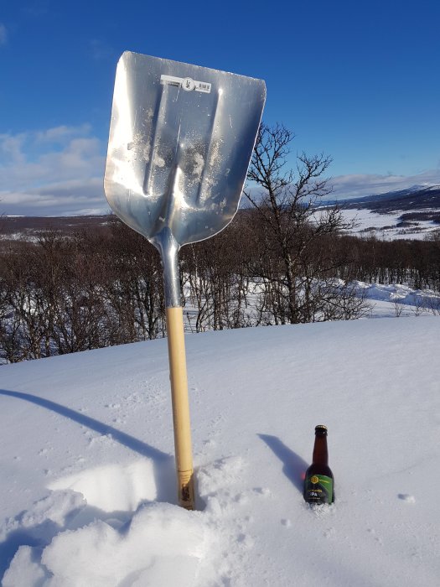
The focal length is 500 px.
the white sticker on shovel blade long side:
0.14 metres
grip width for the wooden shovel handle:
0.04 metres
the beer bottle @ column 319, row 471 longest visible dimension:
0.20 metres
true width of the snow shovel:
0.39 metres
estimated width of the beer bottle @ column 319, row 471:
0.07 metres
